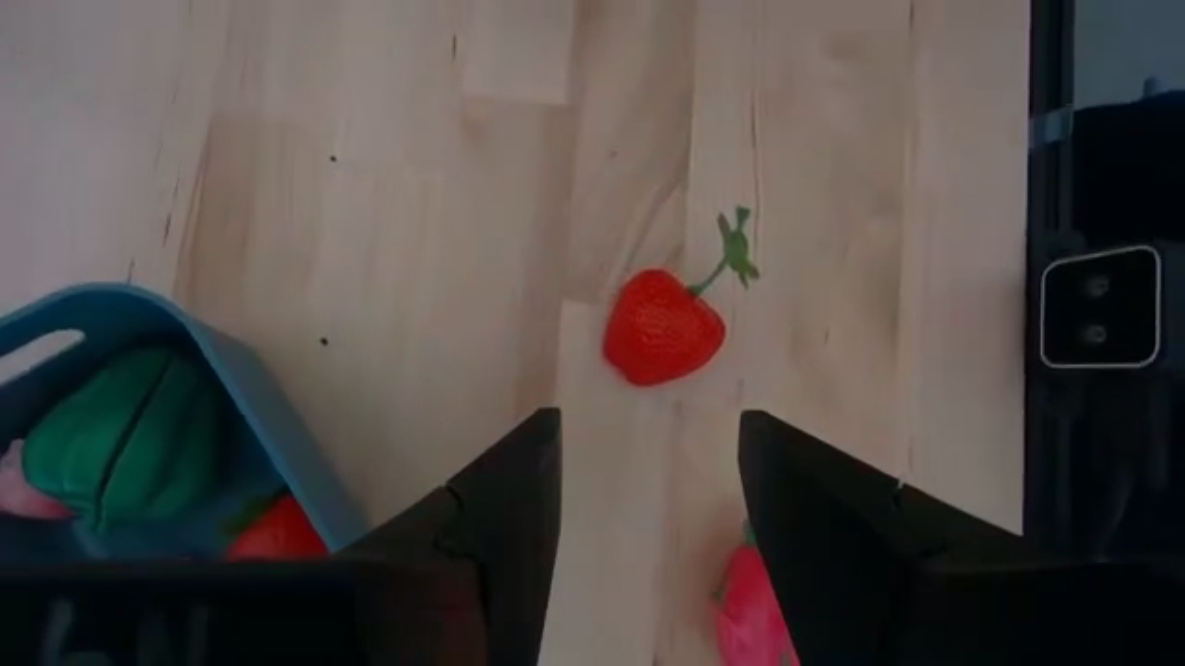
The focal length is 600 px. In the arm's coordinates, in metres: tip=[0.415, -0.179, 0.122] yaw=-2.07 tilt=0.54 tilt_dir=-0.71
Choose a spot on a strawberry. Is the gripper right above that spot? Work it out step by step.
Strawberry: at (661, 328)
Where the gripper would land: (584, 445)
Gap right in the picture: about 0.023 m
Gap up in the picture: about 0.040 m
Picture right, in the arm's axes = (cos(yaw), sin(yaw)) = (cos(-2.07), sin(-2.07)) = (-0.479, -0.878)
Picture up, in the arm's axes = (-sin(yaw), cos(yaw)) = (0.878, -0.479)
Move = gap right * picture right + gap up * picture up = 0.023 * (-0.479, -0.878) + 0.040 * (0.878, -0.479) = (0.024, -0.039) m
Target = tip + move = (0.415, -0.179) + (0.024, -0.039) = (0.439, -0.218) m
Distance to move = sqrt(0.024^2 + (-0.039)^2) = 0.046 m
Lined up (within 0.02 m)? 0.046 >= 0.02, so no
